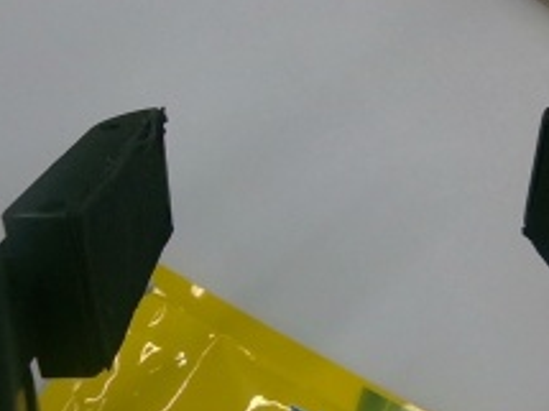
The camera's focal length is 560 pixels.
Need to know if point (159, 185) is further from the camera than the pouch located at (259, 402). Nope.
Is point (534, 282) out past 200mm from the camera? Yep.
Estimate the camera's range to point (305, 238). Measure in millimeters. I'd say 251mm.
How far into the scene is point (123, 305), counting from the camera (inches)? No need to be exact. About 3in from the camera.
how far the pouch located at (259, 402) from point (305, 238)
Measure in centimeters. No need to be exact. Close to 8cm.
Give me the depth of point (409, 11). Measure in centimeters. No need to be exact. That's 34cm.
